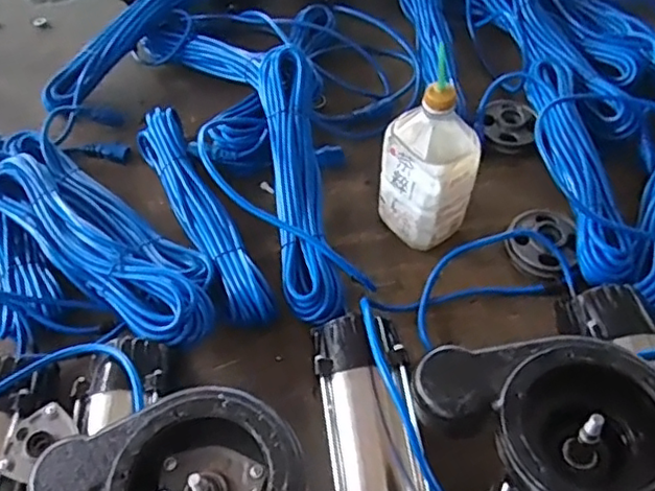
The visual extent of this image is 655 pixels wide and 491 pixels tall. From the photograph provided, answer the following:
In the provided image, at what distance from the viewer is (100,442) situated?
40.5 centimetres

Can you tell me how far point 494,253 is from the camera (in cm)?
77.7

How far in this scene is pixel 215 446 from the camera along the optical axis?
0.413 meters

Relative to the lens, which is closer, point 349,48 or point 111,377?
point 111,377

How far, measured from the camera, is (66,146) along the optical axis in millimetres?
899

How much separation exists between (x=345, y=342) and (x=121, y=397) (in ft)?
0.706

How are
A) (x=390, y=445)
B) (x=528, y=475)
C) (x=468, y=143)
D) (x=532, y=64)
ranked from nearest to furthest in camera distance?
(x=528, y=475)
(x=390, y=445)
(x=468, y=143)
(x=532, y=64)

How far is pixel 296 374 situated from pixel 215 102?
0.454m

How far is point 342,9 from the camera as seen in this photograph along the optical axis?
1053 mm

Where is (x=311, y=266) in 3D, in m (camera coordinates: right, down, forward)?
(-0.018, 0.024, 0.718)

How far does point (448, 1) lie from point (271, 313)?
0.669m

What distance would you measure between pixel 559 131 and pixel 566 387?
484 mm

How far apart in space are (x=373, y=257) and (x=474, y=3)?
1.681ft

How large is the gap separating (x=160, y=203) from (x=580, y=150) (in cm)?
54.0

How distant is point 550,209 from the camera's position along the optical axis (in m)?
0.808

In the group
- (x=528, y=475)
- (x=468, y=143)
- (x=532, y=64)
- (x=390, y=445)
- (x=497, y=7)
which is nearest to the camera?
(x=528, y=475)

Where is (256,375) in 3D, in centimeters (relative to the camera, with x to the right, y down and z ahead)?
(-7.8, 14.2, 69.0)

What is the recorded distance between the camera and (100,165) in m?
0.883

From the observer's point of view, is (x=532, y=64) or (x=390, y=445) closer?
(x=390, y=445)

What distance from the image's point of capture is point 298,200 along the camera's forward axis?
2.499 feet

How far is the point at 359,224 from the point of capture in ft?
2.689

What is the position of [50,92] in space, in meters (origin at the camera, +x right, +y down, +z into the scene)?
(-0.396, -0.219, 0.894)

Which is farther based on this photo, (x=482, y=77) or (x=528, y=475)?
(x=482, y=77)
